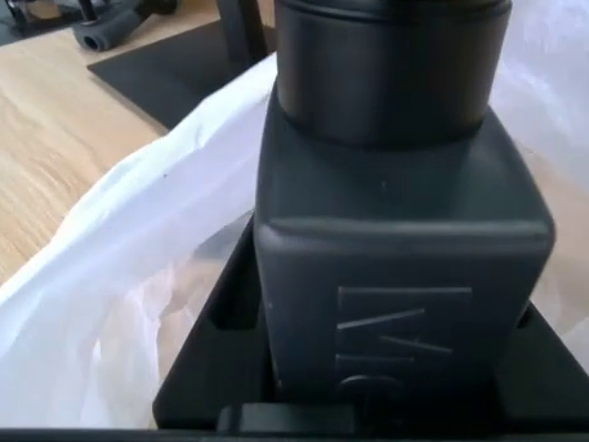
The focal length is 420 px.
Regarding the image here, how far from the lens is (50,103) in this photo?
395mm

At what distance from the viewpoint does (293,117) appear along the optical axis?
0.215 ft

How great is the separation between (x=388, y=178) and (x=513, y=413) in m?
0.04

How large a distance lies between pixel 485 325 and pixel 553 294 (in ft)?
0.47

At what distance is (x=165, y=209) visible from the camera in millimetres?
119

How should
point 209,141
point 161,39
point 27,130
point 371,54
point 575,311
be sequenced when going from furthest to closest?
point 161,39 → point 27,130 → point 575,311 → point 209,141 → point 371,54

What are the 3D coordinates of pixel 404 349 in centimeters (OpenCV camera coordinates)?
(1.7, 2.0, 6.4)

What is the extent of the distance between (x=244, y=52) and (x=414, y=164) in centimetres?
37.4

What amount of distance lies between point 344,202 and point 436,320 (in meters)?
0.02

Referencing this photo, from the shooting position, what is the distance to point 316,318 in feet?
0.20

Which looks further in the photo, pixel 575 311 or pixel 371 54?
pixel 575 311

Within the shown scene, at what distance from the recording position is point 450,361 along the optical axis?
0.213 ft

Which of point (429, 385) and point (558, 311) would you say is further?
point (558, 311)

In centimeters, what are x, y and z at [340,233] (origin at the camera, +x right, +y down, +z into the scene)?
(0.6, 0.2, 5.2)

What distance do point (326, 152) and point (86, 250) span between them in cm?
8.1

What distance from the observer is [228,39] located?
1.309 feet

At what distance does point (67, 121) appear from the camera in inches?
14.46

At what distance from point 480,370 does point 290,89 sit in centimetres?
5.4

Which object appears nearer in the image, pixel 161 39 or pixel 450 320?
pixel 450 320

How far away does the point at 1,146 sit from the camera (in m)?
0.35

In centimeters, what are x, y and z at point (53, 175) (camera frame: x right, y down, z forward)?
(-17.2, -3.2, 31.3)

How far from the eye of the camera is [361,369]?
0.221ft

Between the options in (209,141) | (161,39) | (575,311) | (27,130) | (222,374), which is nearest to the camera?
(222,374)
